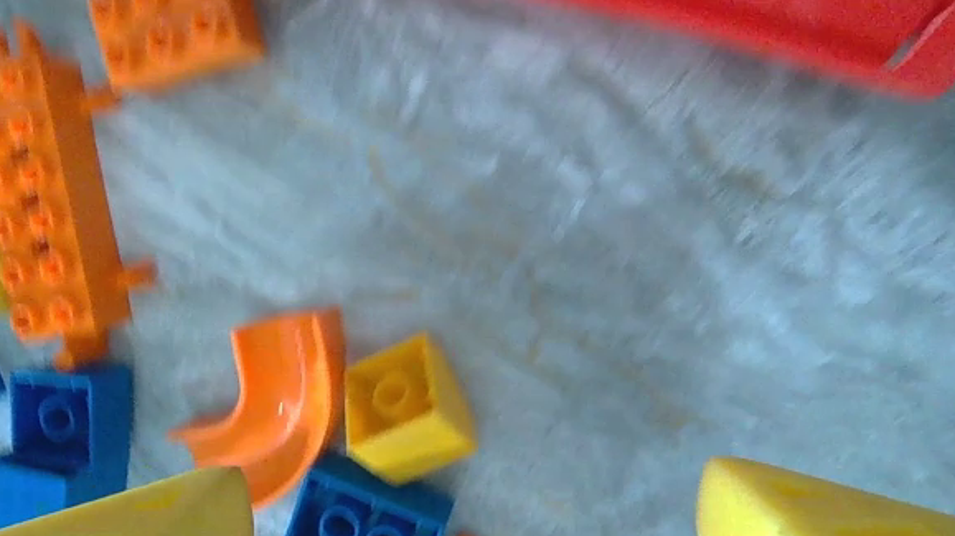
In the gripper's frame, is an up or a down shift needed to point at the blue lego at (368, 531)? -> In the gripper frame, the vertical direction toward the blue lego at (368, 531) is down.
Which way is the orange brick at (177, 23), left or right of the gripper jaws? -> My answer: left.
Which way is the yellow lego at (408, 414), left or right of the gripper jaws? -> My answer: left.
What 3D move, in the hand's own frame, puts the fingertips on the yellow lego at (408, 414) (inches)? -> The gripper should go 0.8in left, 2.4in down and 3.6in forward.
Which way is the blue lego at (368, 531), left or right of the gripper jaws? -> My answer: left.
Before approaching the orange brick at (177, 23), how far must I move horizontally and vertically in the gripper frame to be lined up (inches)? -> Move 3.7in left and 2.0in up.
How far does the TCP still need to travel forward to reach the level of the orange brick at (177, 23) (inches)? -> Still 5.8in.
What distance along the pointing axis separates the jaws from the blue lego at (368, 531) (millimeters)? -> About 80mm along the axis.
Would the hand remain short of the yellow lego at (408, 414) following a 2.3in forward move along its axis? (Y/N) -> Y
